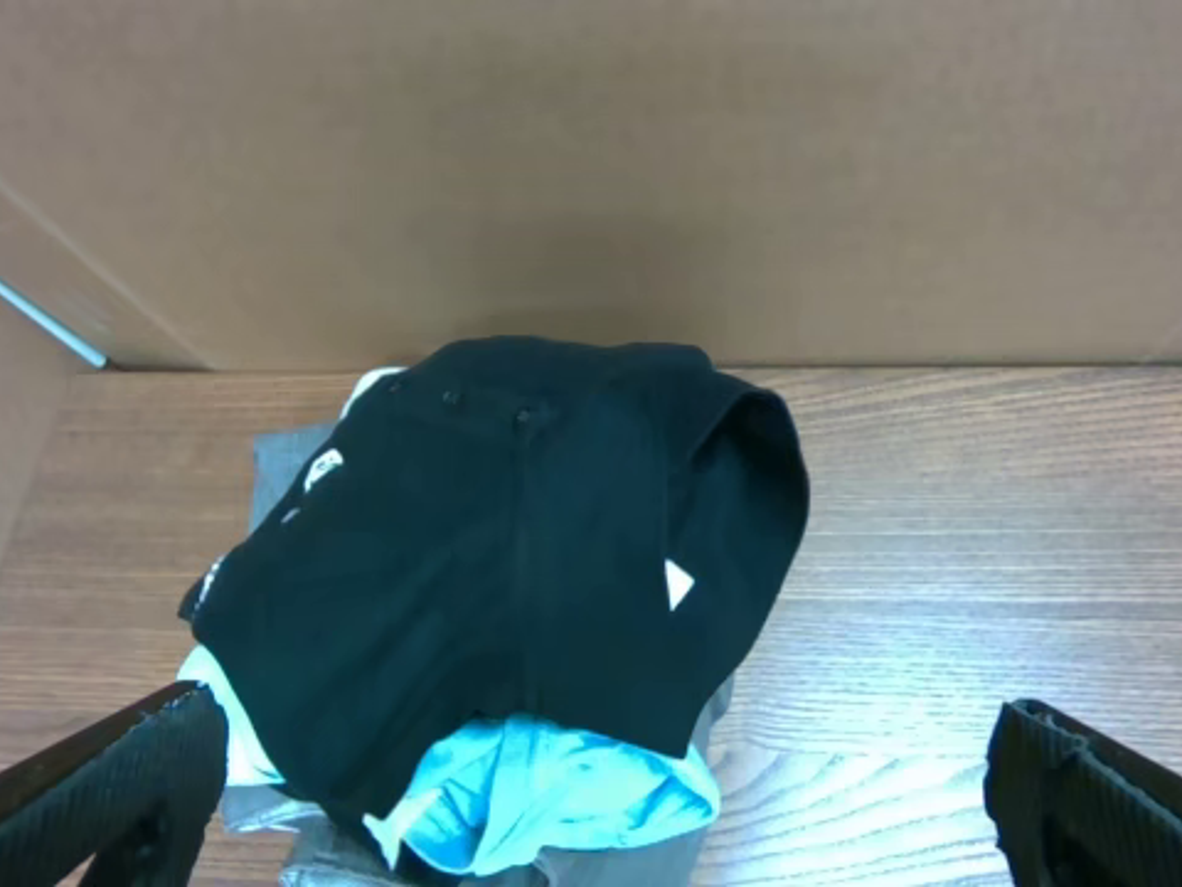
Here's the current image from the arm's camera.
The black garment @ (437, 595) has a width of 0.248 metres.
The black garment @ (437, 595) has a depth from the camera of 0.298 metres.
